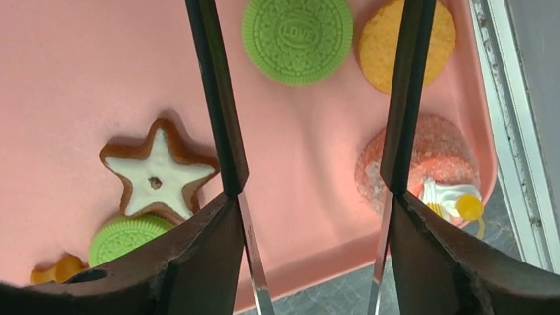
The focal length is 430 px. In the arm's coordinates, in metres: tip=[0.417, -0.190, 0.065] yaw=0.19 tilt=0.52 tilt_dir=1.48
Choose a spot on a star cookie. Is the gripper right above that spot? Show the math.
Star cookie: pixel (164, 172)
Spot straight below the gripper: (300, 141)
Error right in the image ~ -0.059 m
Error up in the image ~ -0.007 m
Image right, in the arm's axes = (cos(yaw), sin(yaw)) = (cos(0.19), sin(0.19)) = (0.982, 0.189)
Image up, in the arm's axes = (-sin(yaw), cos(yaw)) = (-0.189, 0.982)
Move = error right * image right + error up * image up = -0.059 * (0.982, 0.189) + (-0.007) * (-0.189, 0.982) = (-0.057, -0.018) m
New position = tip + move = (0.417, -0.190) + (-0.057, -0.018) = (0.360, -0.208) m
Distance to move = sqrt((-0.057)**2 + (-0.018)**2) = 0.060 m
Lined up (within 0.02 m)? 0.060 >= 0.02, so no
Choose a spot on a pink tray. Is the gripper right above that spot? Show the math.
Pink tray: pixel (50, 47)
Spot straight below the gripper: (300, 141)
Error right in the image ~ -0.096 m
Error up in the image ~ 0.046 m
Image right, in the arm's axes = (cos(yaw), sin(yaw)) = (cos(0.19), sin(0.19)) = (0.982, 0.189)
Image up, in the arm's axes = (-sin(yaw), cos(yaw)) = (-0.189, 0.982)
Move = error right * image right + error up * image up = -0.096 * (0.982, 0.189) + 0.046 * (-0.189, 0.982) = (-0.103, 0.027) m
New position = tip + move = (0.417, -0.190) + (-0.103, 0.027) = (0.314, -0.163) m
Distance to move = sqrt((-0.103)**2 + 0.027**2) = 0.106 m
Lined up (within 0.02 m)? 0.106 >= 0.02, so no
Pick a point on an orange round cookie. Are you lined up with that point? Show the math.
Orange round cookie: pixel (380, 34)
Spot straight below the gripper: (300, 141)
Error right in the image ~ 0.032 m
Error up in the image ~ 0.049 m
Image right, in the arm's axes = (cos(yaw), sin(yaw)) = (cos(0.19), sin(0.19)) = (0.982, 0.189)
Image up, in the arm's axes = (-sin(yaw), cos(yaw)) = (-0.189, 0.982)
Move = error right * image right + error up * image up = 0.032 * (0.982, 0.189) + 0.049 * (-0.189, 0.982) = (0.022, 0.054) m
New position = tip + move = (0.417, -0.190) + (0.022, 0.054) = (0.439, -0.136) m
Distance to move = sqrt(0.022**2 + 0.054**2) = 0.058 m
Lined up (within 0.02 m)? 0.058 >= 0.02, so no
